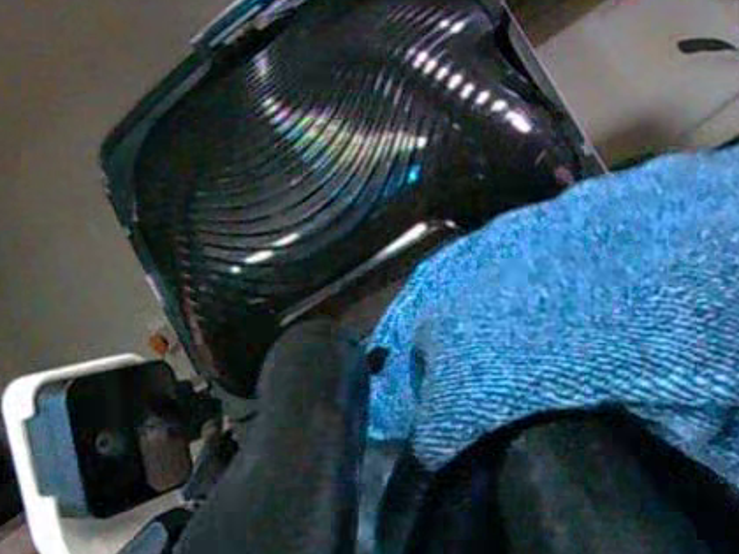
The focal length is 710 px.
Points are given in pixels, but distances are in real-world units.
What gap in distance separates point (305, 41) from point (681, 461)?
83.3 centimetres

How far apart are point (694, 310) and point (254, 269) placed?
2.595 ft

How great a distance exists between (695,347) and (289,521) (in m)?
0.040

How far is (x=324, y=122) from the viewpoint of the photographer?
2.696 ft

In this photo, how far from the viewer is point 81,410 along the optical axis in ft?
0.642

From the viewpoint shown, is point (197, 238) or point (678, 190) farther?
point (197, 238)

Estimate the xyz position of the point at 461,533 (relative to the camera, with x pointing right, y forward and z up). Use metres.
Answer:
(0.010, 0.075, -0.028)

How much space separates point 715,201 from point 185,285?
0.865 meters

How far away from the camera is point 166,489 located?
0.213 m

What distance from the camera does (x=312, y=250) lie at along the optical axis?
81.9 centimetres

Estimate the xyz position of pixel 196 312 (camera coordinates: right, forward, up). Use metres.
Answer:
(-0.219, 0.894, -0.045)

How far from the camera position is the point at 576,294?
73 millimetres

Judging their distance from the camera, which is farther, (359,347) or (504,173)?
(504,173)

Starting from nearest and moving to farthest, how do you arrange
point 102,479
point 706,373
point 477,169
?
1. point 706,373
2. point 102,479
3. point 477,169

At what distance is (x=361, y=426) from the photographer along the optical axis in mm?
73

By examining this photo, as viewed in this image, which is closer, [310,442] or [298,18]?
[310,442]

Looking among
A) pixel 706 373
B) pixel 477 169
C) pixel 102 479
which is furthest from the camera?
pixel 477 169

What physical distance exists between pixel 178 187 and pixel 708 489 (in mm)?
882

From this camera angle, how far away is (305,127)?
0.827 metres

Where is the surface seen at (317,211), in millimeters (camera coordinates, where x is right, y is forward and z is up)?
(-60, 816, 74)

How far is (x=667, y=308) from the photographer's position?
0.222 ft

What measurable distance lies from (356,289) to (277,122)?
0.709 ft

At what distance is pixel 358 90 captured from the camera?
816mm
